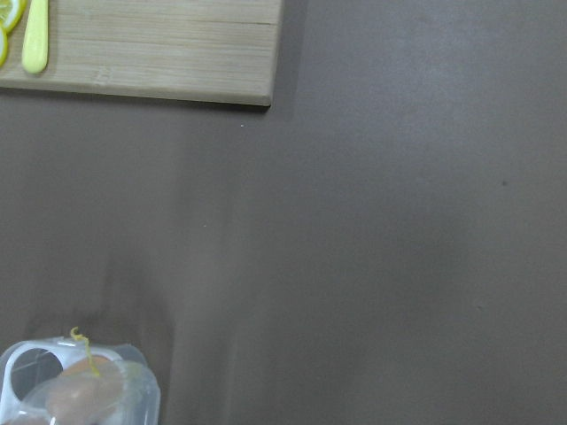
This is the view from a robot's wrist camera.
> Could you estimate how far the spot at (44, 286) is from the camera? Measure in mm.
341 millimetres.
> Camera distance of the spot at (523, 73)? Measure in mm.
323 millimetres.
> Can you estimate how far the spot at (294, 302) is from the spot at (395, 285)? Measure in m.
0.078 metres.
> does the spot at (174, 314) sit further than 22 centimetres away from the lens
Yes.
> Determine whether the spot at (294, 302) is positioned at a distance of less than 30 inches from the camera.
Yes.
